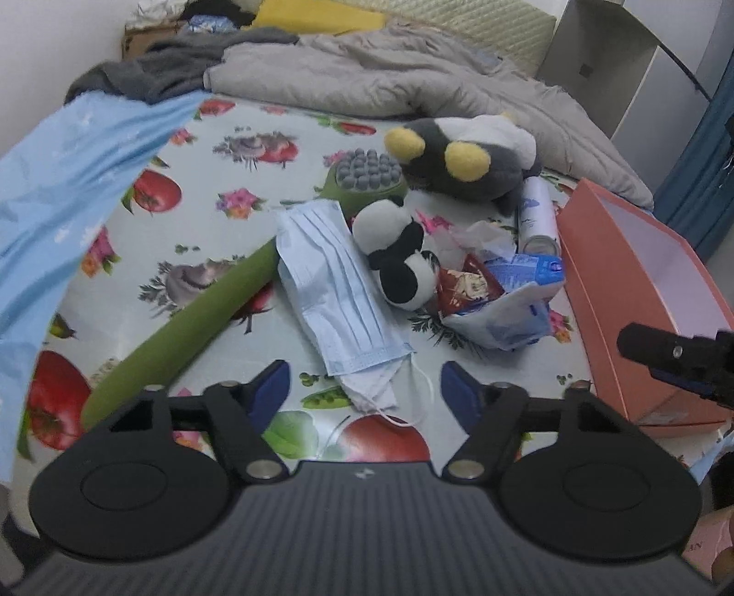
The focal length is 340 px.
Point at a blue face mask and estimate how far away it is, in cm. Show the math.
Pixel: (350, 325)
Edges: (294, 309), (368, 271)
Size in pixels = √((368 − 294)² + (309 − 271)²) = 83 px
Real size ≈ 7.2 cm
Distance from the camera = focal length × real size ÷ size in pixels = 340 × 7.2 ÷ 83 = 29.5 cm
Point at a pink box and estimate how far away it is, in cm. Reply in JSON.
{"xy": [631, 270], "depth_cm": 30.0}
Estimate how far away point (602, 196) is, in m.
0.432
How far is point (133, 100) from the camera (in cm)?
52.6
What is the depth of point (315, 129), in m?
0.519
